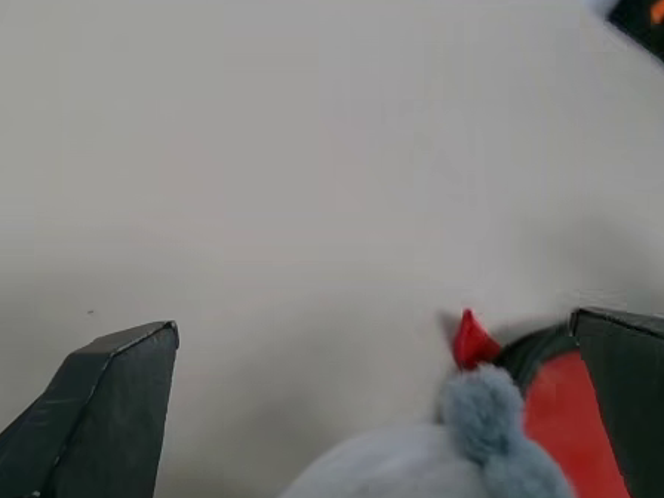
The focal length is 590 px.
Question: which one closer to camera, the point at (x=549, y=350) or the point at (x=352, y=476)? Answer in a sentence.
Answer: That would be the point at (x=352, y=476).

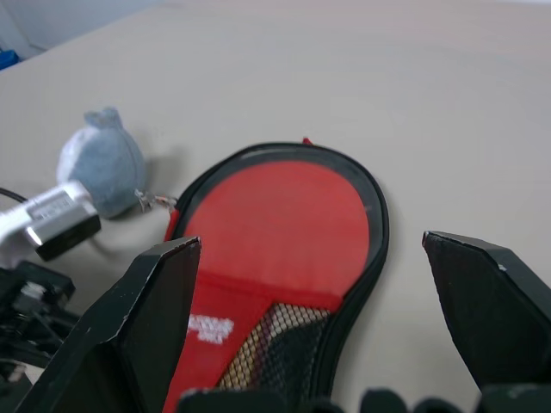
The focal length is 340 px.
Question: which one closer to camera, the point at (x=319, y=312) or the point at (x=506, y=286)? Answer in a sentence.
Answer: That would be the point at (x=506, y=286).

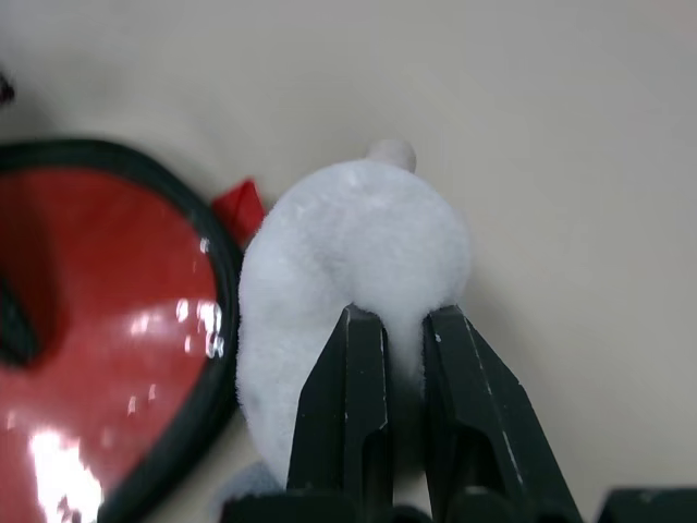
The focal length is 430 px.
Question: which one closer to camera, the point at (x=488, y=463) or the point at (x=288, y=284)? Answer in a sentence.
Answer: That would be the point at (x=488, y=463).

